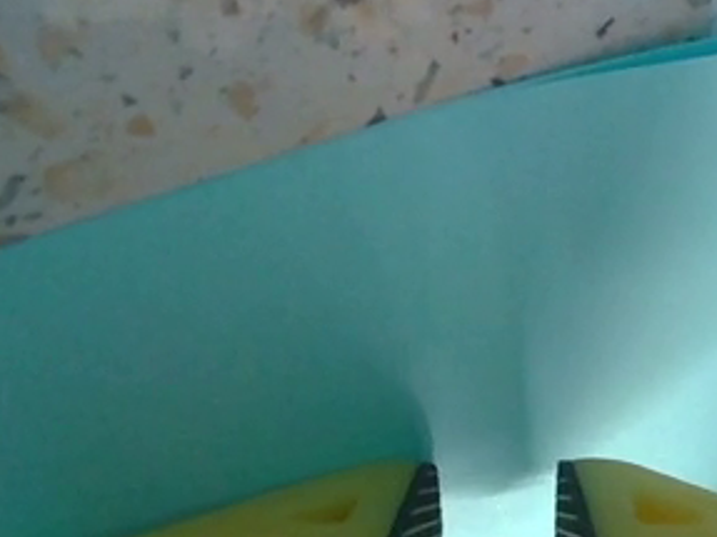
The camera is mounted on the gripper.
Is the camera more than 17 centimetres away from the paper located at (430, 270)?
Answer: no
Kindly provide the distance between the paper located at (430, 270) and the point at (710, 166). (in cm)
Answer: 3.3
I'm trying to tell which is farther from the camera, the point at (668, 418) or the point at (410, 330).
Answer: point at (668, 418)
